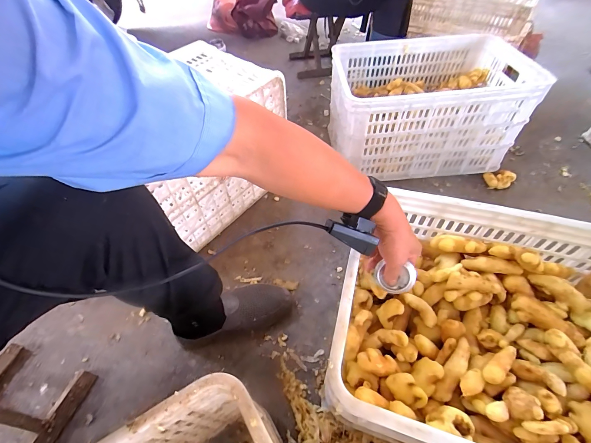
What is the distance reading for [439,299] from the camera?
495 mm

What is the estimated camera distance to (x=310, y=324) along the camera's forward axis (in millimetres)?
651

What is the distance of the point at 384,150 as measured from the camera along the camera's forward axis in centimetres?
84.5

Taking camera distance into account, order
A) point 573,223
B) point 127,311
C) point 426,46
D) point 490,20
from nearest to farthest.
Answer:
point 573,223 → point 127,311 → point 426,46 → point 490,20

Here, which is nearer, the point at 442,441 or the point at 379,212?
the point at 442,441

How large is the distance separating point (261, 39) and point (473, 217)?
1706 millimetres

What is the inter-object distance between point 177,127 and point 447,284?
47.3 cm

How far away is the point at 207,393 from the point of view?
32.4 cm

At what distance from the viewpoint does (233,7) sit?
1.679 m

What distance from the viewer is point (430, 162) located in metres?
0.900

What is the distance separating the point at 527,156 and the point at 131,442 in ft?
4.100

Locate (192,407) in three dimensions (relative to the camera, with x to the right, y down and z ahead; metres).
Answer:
(-0.119, 0.216, 0.331)

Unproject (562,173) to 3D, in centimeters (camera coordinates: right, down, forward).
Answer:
(84.4, -15.1, 90.1)

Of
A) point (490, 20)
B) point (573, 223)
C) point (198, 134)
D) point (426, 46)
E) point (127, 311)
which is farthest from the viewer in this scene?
point (490, 20)

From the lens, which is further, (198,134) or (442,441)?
(442,441)

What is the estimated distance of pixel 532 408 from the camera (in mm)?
359

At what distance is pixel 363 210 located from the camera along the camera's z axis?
0.370 meters

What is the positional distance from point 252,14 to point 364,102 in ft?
4.436

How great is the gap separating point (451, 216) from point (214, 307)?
463 mm

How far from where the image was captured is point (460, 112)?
2.464 feet

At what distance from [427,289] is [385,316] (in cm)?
9.0

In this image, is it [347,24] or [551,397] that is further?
[347,24]

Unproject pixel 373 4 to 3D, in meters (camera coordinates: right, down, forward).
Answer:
(0.276, -0.775, 1.015)
